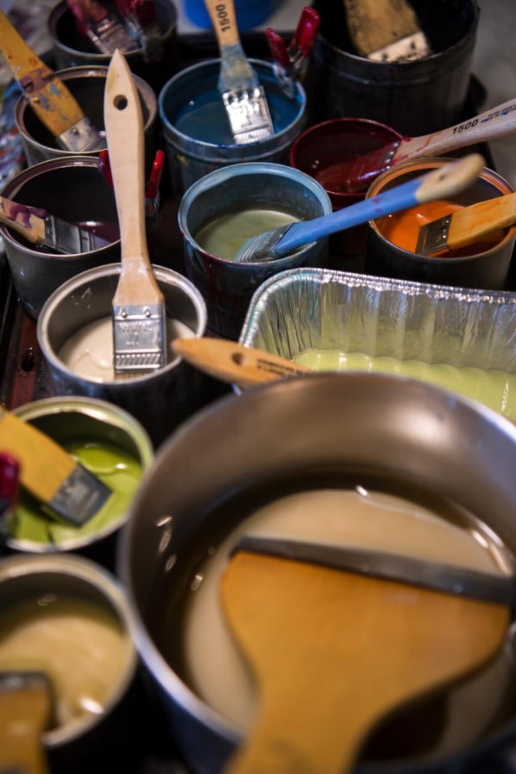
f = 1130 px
Operator: Need depth of the brush with blue paint seen at [363, 211] from the camera. Tell me briefly.
Robot: Its depth is about 0.660 meters.
Operator: Give me the direct distance from the brush with blue paint seen at [363, 211] to the paintbrush seen at [131, 223]. Tell me briefly.
Robot: Approximately 0.146 meters.
Operator: Say the depth of the paintbrush seen at [131, 223]. Tell me briefly.
Robot: I'd say 0.699 meters.
